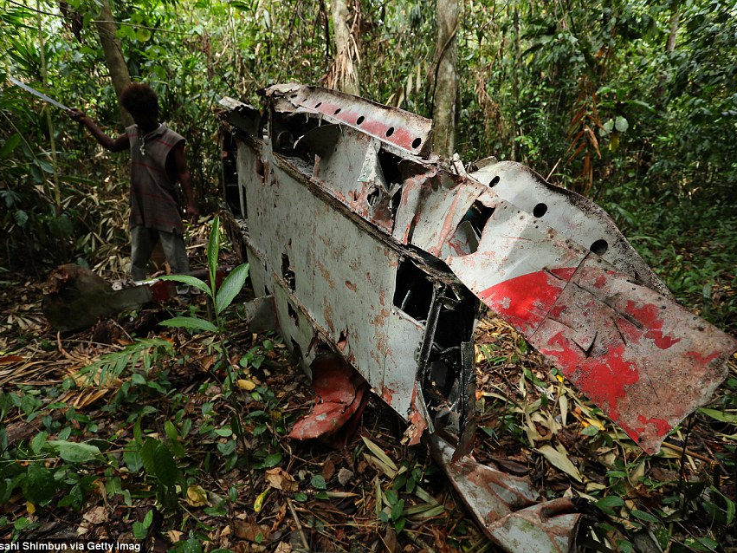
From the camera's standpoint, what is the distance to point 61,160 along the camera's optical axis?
4.69 m

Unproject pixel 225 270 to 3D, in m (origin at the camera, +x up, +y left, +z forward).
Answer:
(0.06, 1.57, 4.57)

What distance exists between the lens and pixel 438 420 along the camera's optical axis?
179 cm

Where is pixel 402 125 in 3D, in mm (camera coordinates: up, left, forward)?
(710, -159, 1940)

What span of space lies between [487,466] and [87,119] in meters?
3.97

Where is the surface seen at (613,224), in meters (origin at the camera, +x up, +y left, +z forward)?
(0.19, -0.91, 1.53)

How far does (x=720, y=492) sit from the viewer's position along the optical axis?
2.19 m

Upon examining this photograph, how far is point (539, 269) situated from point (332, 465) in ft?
5.81

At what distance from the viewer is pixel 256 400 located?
2.92 m

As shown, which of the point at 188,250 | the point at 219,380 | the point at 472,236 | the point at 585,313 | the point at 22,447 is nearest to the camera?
the point at 585,313

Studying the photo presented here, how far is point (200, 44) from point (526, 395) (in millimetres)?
6210

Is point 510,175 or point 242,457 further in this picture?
point 242,457

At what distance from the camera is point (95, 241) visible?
4.82 meters

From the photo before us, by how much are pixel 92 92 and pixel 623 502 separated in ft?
22.0

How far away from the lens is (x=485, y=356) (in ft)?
11.3

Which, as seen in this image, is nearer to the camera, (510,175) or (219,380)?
(510,175)

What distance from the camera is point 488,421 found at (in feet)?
9.09

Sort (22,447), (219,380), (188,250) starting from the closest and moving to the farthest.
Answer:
(22,447) → (219,380) → (188,250)

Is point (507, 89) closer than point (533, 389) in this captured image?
No

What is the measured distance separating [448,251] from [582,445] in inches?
74.4

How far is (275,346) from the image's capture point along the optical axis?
3476mm

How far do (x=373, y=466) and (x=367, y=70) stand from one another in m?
4.46

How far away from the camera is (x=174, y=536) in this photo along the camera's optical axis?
203 cm
